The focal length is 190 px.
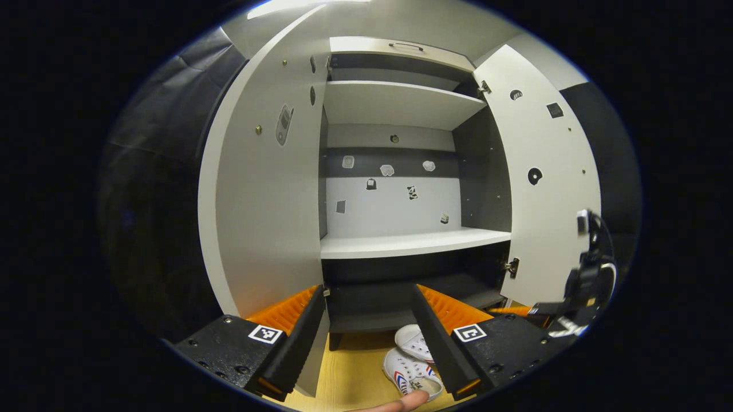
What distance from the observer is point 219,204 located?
0.069 metres

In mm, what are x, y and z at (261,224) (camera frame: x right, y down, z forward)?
(-75, 13, 117)

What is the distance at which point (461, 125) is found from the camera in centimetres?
56.1

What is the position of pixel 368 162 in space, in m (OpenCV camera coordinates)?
(0.010, -0.175, 0.596)

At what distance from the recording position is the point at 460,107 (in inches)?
17.63

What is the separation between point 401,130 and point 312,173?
476 mm

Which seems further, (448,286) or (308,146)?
(448,286)

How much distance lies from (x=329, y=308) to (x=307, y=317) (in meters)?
0.340

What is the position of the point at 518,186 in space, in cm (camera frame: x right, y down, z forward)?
(37.7, -6.1, 33.1)

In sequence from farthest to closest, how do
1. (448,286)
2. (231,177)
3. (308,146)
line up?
(448,286)
(308,146)
(231,177)

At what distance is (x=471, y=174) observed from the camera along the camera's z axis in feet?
1.812

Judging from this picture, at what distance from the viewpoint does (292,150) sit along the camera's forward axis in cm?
18.1

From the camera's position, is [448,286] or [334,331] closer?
[334,331]

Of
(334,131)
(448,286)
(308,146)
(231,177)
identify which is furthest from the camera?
(334,131)

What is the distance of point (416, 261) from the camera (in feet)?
1.934

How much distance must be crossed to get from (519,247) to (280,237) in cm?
49.5

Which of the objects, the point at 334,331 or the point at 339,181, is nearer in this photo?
the point at 334,331

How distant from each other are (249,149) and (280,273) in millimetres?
117

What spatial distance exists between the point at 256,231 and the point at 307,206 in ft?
0.468

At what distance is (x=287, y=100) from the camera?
142mm

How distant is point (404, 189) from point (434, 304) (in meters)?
0.537

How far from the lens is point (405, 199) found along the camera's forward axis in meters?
0.613

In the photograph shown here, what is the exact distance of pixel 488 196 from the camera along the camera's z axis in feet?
1.536
